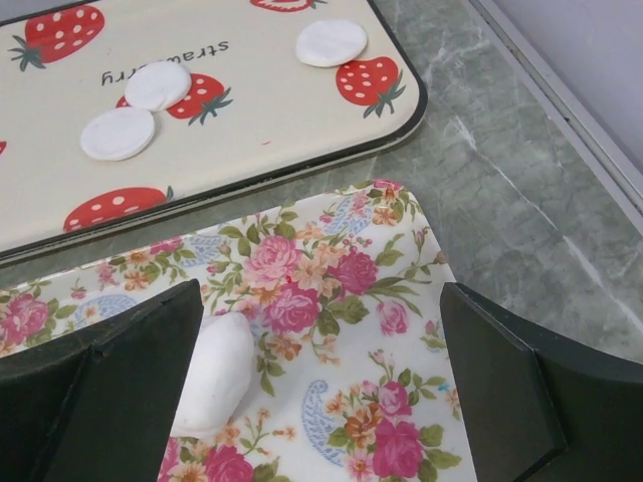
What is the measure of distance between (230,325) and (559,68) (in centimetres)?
30.5

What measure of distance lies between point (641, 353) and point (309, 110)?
247 mm

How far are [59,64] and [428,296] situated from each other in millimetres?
366

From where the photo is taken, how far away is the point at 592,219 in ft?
0.81

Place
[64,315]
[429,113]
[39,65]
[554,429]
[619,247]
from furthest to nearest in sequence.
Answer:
[39,65]
[429,113]
[64,315]
[619,247]
[554,429]

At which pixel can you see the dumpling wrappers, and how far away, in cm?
(116, 134), 32.1 cm

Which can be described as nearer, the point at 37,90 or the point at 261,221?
the point at 261,221

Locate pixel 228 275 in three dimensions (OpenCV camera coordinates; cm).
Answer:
(-5.4, 2.0, 25.6)

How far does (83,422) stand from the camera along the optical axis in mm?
85

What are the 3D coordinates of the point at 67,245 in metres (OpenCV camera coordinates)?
(-0.163, 0.003, 0.285)

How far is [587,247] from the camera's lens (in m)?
0.24

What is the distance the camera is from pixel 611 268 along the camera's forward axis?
230mm

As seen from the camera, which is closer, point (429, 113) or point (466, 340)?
point (466, 340)

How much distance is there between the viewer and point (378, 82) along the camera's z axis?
318 mm

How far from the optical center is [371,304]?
0.24 meters

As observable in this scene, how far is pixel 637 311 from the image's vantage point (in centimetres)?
21.7

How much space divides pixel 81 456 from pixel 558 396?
87mm

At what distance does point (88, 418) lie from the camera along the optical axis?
8.6 cm
